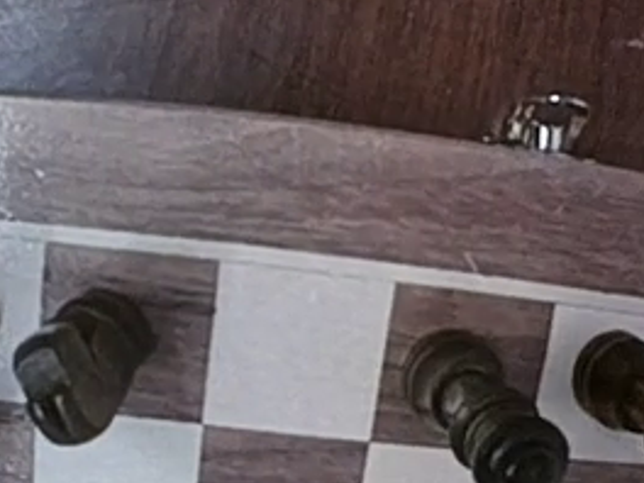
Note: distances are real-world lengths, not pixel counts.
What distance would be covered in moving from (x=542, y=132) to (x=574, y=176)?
1.3 centimetres

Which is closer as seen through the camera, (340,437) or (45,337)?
(45,337)

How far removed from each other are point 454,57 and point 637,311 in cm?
6.1

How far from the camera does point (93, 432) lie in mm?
107

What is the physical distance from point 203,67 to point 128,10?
1.9 centimetres

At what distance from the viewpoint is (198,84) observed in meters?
0.16

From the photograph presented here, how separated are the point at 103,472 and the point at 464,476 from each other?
0.221 feet

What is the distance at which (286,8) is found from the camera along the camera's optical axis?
6.30 inches

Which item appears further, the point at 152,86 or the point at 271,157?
the point at 152,86

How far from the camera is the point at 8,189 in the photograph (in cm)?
13.5

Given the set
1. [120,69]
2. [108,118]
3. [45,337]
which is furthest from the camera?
[120,69]

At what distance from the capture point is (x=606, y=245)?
0.15m

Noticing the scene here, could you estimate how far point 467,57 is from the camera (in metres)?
0.17

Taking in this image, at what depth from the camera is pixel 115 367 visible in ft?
0.39

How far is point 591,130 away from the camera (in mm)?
169

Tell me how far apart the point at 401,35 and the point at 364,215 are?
4.3cm

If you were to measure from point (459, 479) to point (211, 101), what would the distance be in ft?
0.29

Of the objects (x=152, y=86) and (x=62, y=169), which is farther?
(x=152, y=86)

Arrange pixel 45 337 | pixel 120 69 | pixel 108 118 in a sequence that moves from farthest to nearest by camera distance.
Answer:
pixel 120 69
pixel 108 118
pixel 45 337

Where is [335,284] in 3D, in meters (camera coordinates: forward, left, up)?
(0.143, -0.002, -0.007)

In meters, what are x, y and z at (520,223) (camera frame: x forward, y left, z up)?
(0.145, -0.035, 0.004)

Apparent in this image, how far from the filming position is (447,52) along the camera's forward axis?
0.16 m

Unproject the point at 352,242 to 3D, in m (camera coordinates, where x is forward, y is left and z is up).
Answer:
(0.142, -0.005, 0.000)
